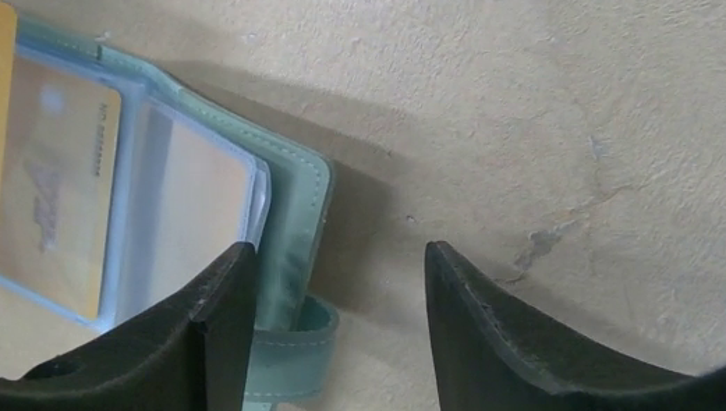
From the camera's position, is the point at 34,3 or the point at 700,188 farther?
the point at 34,3

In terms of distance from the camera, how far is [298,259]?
6.29 inches

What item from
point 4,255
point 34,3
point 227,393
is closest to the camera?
point 227,393

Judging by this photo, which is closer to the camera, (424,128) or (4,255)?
(424,128)

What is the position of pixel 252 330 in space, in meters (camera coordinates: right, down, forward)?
(-0.026, 0.029, 0.141)

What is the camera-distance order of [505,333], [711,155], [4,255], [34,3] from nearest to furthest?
[505,333] → [711,155] → [34,3] → [4,255]

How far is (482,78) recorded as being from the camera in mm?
157

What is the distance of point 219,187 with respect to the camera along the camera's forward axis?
0.167 m

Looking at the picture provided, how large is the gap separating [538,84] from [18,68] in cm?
16.6

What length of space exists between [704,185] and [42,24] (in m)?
0.207

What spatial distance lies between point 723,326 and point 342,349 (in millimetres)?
106

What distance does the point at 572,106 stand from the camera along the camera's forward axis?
0.495 ft

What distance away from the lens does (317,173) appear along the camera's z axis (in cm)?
15.6

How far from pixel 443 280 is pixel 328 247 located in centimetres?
6.9

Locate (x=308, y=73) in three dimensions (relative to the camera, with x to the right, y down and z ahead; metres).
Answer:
(-0.016, -0.038, 0.173)

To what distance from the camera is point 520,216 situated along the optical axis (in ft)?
0.533

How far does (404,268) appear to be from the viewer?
0.178 meters

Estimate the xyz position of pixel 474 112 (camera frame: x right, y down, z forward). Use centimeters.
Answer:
(2.9, -2.5, 15.9)

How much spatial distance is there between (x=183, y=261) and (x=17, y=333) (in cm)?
11.7

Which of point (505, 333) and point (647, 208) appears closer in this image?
point (505, 333)

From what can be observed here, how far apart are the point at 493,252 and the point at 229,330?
0.083 m

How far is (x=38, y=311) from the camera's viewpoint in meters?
0.240

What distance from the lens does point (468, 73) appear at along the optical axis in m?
0.157
